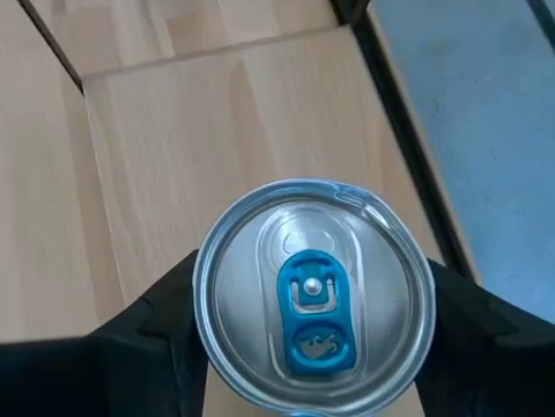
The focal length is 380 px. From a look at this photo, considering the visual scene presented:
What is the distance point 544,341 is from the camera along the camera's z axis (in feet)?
0.21

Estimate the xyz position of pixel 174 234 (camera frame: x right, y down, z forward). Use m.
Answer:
(-0.063, 0.016, 0.226)

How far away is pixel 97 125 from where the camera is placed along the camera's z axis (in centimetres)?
23.8

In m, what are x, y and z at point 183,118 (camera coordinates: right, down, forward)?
(-0.062, -0.059, 0.245)

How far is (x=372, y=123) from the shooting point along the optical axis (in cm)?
26.2

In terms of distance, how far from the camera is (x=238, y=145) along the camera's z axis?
0.805 feet

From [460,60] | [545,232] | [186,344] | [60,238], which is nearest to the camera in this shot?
[186,344]

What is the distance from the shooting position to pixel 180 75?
25.3 cm

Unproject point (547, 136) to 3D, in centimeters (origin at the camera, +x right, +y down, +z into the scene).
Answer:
(90.4, -24.2, 129.3)

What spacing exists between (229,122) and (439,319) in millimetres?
196

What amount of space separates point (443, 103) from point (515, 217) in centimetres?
42.8

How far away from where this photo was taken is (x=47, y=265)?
0.26 meters

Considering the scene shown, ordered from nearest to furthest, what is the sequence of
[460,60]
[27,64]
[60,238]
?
[60,238]
[27,64]
[460,60]

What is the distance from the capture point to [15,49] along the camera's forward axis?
29.5cm

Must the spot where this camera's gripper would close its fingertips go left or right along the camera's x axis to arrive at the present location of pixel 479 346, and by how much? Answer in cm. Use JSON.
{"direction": "right", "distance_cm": 3.2}

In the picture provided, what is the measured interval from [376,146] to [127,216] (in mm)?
168

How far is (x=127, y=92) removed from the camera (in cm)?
24.5

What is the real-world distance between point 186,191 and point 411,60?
1283 millimetres

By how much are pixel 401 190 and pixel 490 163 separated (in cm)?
116.8

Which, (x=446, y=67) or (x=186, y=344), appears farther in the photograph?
(x=446, y=67)

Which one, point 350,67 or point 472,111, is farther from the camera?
point 472,111

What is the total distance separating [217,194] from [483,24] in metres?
1.53

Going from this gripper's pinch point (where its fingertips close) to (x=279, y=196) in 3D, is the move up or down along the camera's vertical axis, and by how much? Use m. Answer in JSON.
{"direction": "up", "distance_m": 0.022}

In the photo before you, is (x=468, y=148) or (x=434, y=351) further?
(x=468, y=148)

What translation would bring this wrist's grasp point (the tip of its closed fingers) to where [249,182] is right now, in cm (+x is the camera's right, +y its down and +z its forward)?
(-2.4, -3.6, 13.0)

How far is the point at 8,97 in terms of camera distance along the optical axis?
11.16 inches

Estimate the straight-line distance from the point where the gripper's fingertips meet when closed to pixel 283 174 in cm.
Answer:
14.1
